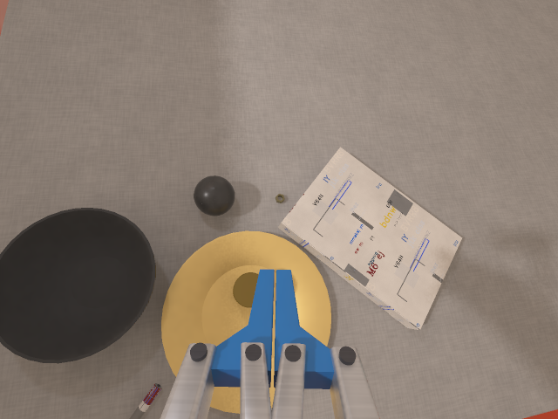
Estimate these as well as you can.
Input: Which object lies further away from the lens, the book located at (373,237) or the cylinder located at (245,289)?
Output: The book is more distant.
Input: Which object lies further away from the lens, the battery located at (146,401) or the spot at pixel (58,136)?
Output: The spot at pixel (58,136) is more distant.
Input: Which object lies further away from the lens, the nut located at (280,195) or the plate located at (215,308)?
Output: The nut is more distant.
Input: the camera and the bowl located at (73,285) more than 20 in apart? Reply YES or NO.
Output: NO
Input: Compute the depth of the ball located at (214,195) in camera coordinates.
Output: Approximately 34.9 cm.
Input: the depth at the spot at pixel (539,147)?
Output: I'd say 56.0 cm.
